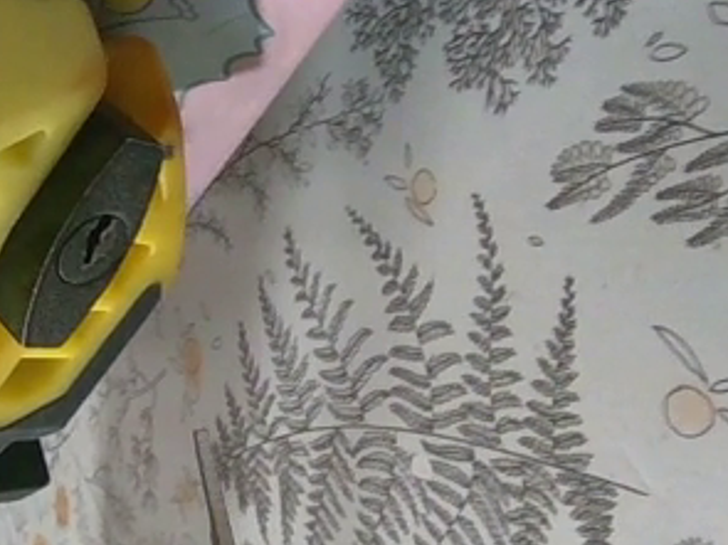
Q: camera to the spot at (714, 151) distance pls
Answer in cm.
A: Approximately 14.6 cm.
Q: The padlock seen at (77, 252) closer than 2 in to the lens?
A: no
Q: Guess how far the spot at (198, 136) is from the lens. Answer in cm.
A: It's about 15.7 cm away.
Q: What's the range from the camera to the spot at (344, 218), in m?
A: About 0.226 m from the camera.
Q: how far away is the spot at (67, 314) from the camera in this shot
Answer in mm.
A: Roughly 128 mm from the viewpoint.
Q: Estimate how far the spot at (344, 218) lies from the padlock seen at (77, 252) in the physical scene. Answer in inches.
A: Best guess: 4.3 in.
